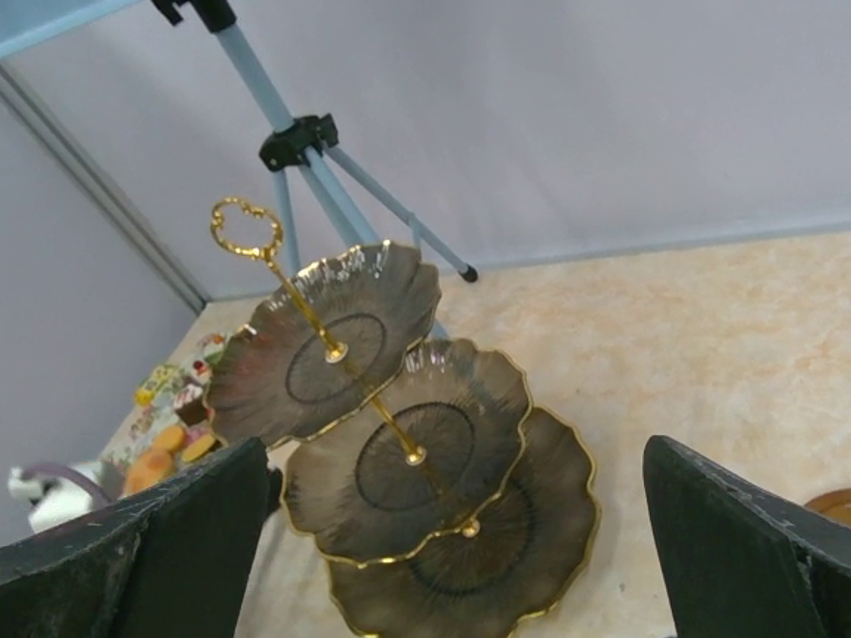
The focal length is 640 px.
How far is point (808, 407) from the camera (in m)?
0.53
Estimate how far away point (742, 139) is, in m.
0.65
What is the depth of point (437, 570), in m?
0.55
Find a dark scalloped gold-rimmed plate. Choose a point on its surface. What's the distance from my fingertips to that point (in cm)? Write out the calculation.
Where the fingertips would meet: pixel (455, 448), depth ≈ 14.9 cm
Dark scalloped gold-rimmed plate: pixel (443, 603), depth ≈ 51.8 cm
Forward = object depth - fingertip depth = 51.8 - 14.9 = 36.9 cm
Right of the fingertips ≈ -2.0 cm
Down from the fingertips ≈ 17.7 cm
Total distance = √(forward² + right² + down²) = √(36.9² + (-2.0)² + 17.7²) = 41.0 cm
